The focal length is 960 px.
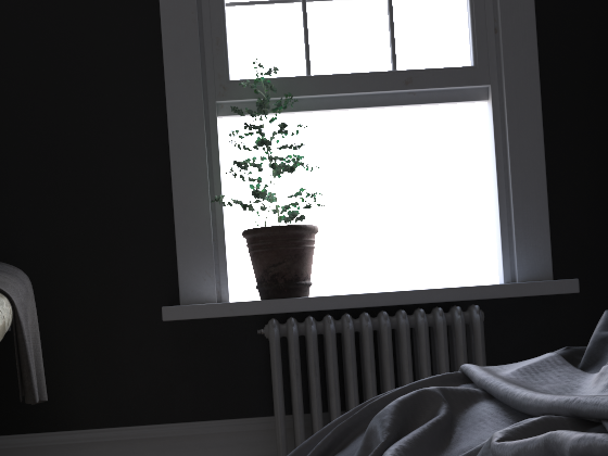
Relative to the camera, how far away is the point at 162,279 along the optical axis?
15.8 ft

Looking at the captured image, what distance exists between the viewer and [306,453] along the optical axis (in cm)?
222

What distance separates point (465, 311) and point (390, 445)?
3.33 metres

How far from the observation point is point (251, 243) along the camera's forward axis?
459 centimetres

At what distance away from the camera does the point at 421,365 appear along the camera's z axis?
14.7 feet

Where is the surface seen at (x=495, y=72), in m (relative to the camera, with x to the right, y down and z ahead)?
(0.95, -0.77, 4.86)

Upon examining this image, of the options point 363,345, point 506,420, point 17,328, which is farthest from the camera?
point 363,345

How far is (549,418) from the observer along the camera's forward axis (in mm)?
1355

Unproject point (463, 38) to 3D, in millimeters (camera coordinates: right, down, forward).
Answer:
(792, -939, 4895)

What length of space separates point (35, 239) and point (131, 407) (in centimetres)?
97

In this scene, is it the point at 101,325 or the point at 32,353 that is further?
the point at 101,325

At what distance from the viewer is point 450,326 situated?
15.1 feet

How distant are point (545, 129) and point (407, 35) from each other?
2.79 ft

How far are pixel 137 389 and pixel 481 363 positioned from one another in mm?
1697

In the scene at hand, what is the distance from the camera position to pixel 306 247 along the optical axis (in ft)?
15.0

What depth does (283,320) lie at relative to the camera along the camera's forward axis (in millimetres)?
4820

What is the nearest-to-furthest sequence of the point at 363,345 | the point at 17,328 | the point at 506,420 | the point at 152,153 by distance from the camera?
the point at 506,420 → the point at 17,328 → the point at 363,345 → the point at 152,153

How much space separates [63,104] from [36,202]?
506 mm

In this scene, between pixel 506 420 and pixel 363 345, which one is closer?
pixel 506 420

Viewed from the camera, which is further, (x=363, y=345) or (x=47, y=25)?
(x=47, y=25)

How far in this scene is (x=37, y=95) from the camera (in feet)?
15.9

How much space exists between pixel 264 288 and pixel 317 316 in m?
0.40

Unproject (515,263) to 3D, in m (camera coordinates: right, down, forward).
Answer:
(1.05, 0.18, 4.78)
